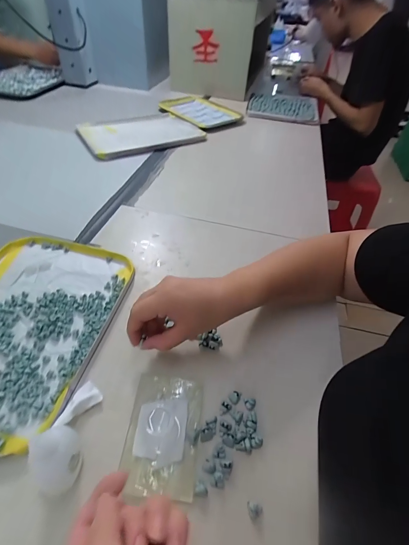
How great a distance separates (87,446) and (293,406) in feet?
0.686

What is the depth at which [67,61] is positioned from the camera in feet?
3.260

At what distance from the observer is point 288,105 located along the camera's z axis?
106.1 cm

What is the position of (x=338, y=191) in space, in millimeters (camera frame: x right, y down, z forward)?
(628, -381, 1308)

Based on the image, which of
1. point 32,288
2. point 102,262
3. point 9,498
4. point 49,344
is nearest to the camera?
point 9,498

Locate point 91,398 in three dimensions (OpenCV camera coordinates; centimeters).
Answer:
(-11.6, 12.9, 28.6)

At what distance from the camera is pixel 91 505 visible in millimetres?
187

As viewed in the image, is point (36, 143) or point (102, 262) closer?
point (102, 262)

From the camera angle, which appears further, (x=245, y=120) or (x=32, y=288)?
(x=245, y=120)

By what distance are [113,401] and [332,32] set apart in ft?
4.901

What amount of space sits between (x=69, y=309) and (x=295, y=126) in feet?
2.962

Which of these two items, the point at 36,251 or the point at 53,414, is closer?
the point at 53,414

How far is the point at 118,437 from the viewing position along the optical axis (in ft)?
0.893

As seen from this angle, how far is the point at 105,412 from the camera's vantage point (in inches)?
11.30

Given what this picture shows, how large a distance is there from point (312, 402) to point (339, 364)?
5.6 centimetres

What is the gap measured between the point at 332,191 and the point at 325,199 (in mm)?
92

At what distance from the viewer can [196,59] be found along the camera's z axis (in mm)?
1058

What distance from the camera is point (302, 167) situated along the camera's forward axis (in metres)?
1.057

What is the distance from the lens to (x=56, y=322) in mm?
348

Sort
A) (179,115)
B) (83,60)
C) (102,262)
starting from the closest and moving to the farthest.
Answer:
1. (102,262)
2. (179,115)
3. (83,60)

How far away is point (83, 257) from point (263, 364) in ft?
1.020

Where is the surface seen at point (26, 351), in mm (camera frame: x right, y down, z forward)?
(-205, 90, 321)

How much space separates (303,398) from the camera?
0.300 metres
